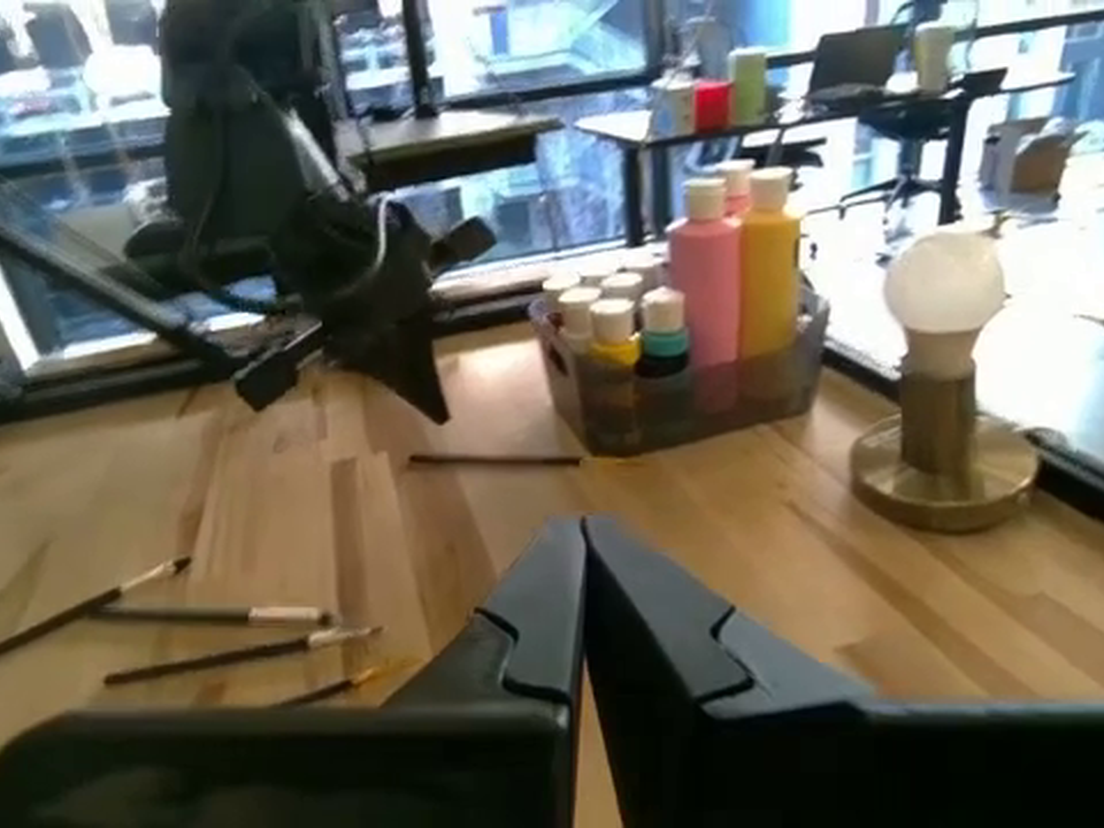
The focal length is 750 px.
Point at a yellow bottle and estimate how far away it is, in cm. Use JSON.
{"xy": [769, 221], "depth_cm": 50.1}
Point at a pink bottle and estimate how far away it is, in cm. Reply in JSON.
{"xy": [707, 231], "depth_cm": 49.7}
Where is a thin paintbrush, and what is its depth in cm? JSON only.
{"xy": [166, 571], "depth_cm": 45.6}
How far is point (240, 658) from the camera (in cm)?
38.0
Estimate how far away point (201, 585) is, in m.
0.442
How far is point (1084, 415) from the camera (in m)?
1.990
